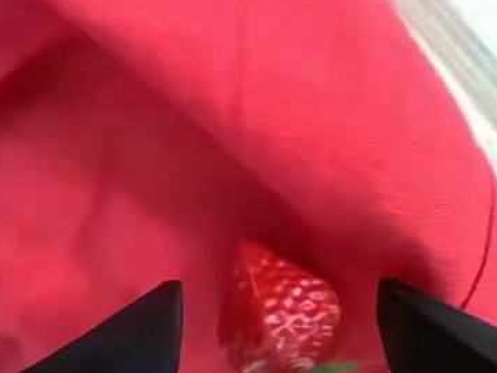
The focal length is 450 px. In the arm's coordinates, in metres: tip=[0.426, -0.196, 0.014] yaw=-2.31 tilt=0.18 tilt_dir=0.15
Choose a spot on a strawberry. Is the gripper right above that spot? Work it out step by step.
Strawberry: at (280, 315)
Going straight down, the gripper lands at: (287, 297)
Offset right in the image: about -0.001 m
Offset up in the image: about 0.001 m
Image right, in the arm's axes = (cos(yaw), sin(yaw)) = (cos(-2.31), sin(-2.31)) = (-0.674, -0.739)
Image up, in the arm's axes = (-sin(yaw), cos(yaw)) = (0.739, -0.674)
Move = offset right * image right + offset up * image up = -0.001 * (-0.674, -0.739) + 0.001 * (0.739, -0.674) = (0.001, 0.000) m
Target = tip + move = (0.426, -0.196) + (0.001, 0.000) = (0.427, -0.196) m
Distance to move = sqrt(0.001^2 + 0.000^2) = 0.001 m
Lined up (within 0.02 m)? 0.001 < 0.02, so yes
